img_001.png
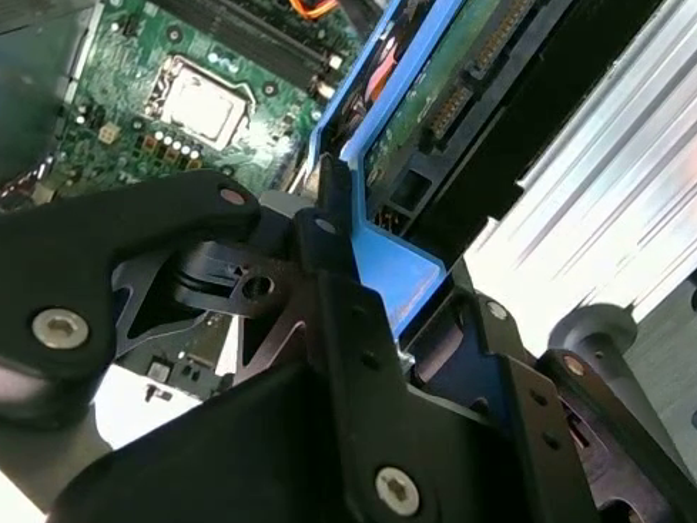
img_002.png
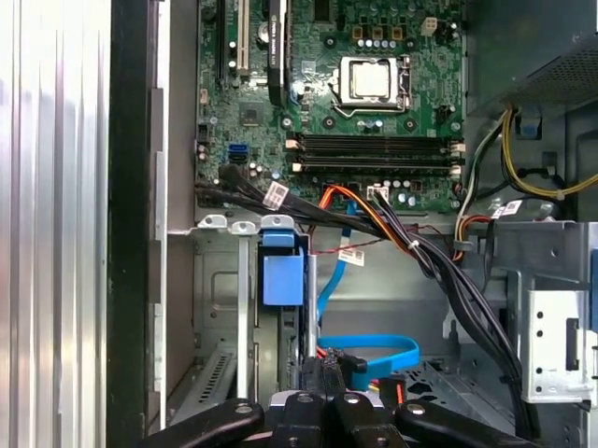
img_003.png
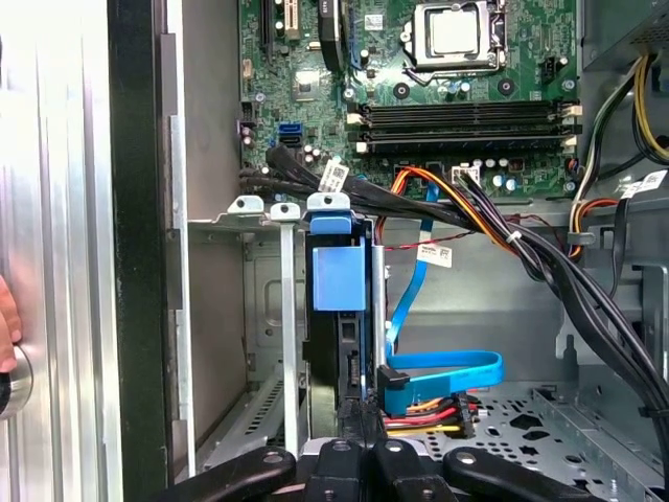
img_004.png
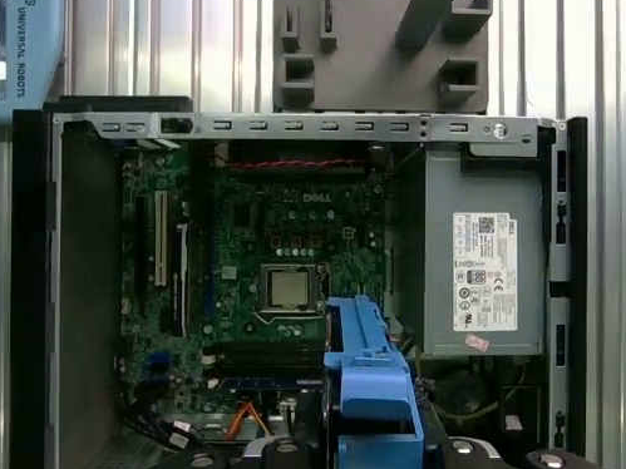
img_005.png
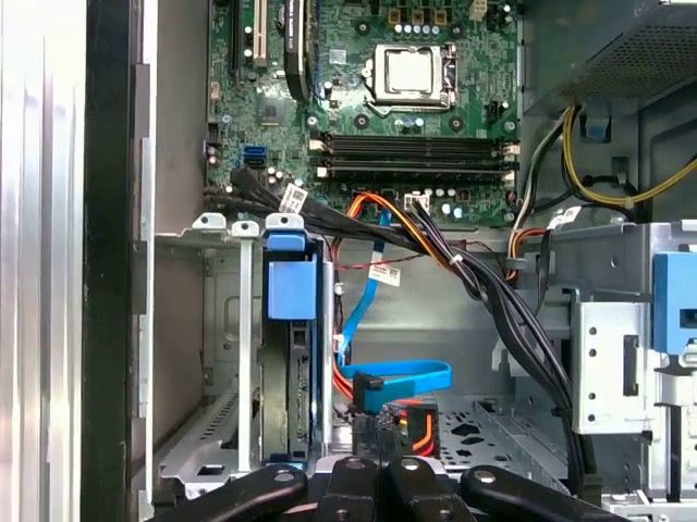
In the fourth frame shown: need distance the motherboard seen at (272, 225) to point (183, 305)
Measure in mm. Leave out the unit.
113
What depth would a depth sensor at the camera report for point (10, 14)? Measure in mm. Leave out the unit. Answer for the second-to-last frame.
436
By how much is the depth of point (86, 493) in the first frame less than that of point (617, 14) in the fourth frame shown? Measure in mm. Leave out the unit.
415
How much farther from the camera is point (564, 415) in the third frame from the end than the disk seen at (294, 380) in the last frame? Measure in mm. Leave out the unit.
53
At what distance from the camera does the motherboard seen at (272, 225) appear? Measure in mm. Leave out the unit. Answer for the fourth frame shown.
463
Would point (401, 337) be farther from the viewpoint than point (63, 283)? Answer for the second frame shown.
no
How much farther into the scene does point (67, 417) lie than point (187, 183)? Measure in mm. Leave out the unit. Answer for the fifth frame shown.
57
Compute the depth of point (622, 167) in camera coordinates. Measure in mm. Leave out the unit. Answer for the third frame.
297
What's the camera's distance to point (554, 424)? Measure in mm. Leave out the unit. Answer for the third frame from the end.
264
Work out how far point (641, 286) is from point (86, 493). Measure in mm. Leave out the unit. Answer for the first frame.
535
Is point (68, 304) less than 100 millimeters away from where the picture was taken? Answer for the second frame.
no
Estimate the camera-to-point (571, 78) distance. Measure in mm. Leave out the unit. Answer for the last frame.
285
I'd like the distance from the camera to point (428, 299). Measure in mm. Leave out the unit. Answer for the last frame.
358
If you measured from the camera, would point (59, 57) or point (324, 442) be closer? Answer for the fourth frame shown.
point (324, 442)
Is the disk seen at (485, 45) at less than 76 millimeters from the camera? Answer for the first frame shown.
no
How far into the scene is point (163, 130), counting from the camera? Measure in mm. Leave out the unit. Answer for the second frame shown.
185
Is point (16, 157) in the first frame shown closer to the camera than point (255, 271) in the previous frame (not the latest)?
yes
